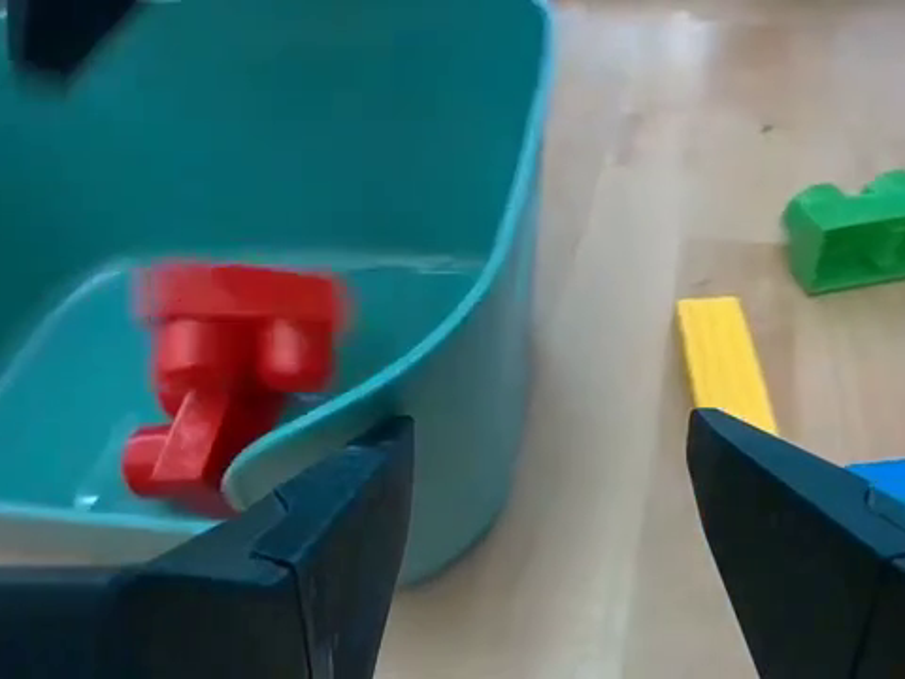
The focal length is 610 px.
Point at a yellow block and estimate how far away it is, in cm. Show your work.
Pixel: (719, 347)
Edge pixels: (689, 377), (756, 358)
Size in the image = √((756 − 689)² + (377 − 358)²) = 70 px
Physical size ≈ 2.5 cm
Distance from the camera = focal length × physical size ÷ size in the image = 610 × 2.5 ÷ 70 = 21.8 cm
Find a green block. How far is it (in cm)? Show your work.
Pixel: (887, 234)
Edge pixels: (879, 176), (895, 279)
Size in the image = √((895 − 879)² + (279 − 176)²) = 104 px
Physical size ≈ 4.3 cm
Distance from the camera = focal length × physical size ÷ size in the image = 610 × 4.3 ÷ 104 = 25.2 cm
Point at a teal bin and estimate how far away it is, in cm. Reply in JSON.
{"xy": [291, 132], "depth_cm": 25.1}
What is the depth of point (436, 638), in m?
0.184
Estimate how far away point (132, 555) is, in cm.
14.6
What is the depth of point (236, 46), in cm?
23.0
